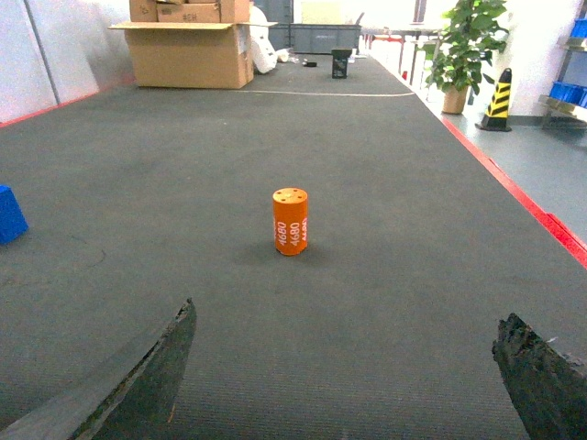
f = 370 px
Input: depth from camera for point column 216, row 410
Output: Estimated at 12.5 in.
Input: Calculate the distance from point column 44, row 114 to point column 216, row 410.
Output: I'd say 49.0 in.
Input: Tell me whether point column 557, row 244 is closer to the camera than point column 44, row 114.
Output: Yes.
Input: From this vantage point, how far off is point column 339, row 81?
Output: The depth is 69.5 in.
Input: how far away is point column 381, row 176 from the camera in this shot
Output: That's 29.6 in.
